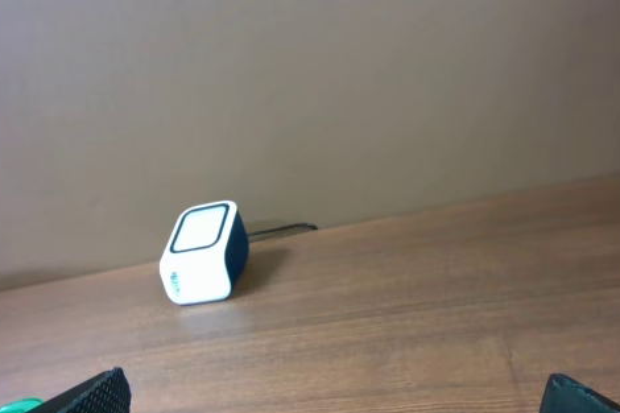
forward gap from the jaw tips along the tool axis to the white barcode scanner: 38 cm
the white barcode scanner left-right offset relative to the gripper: 16 cm to the left
